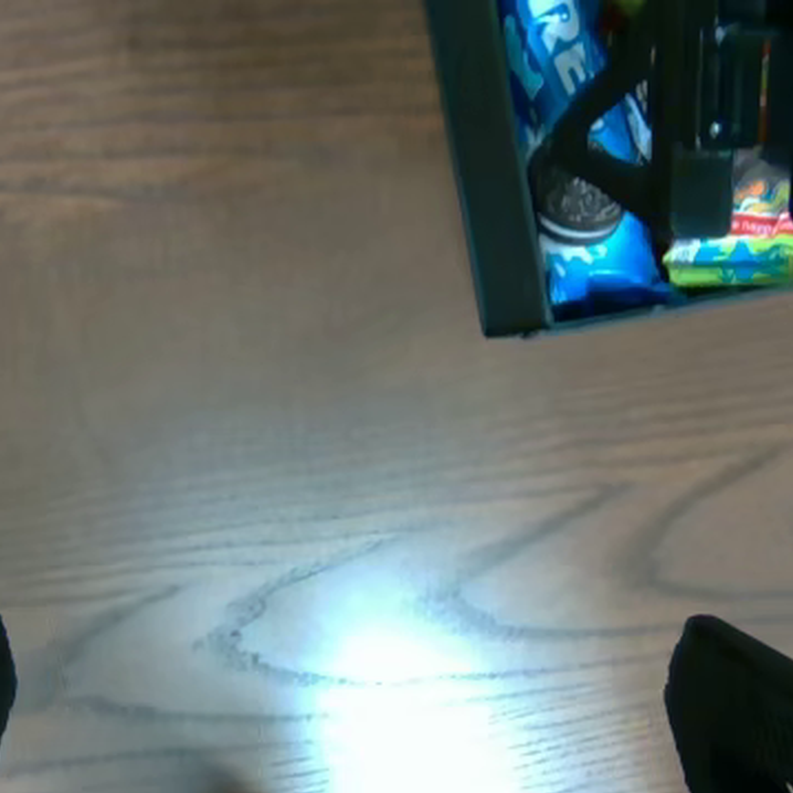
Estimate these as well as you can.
fingertip-to-Oreo packet located at <597, 246> displacement	Right: 9.6 cm, up: 0.7 cm, forward: 18.8 cm
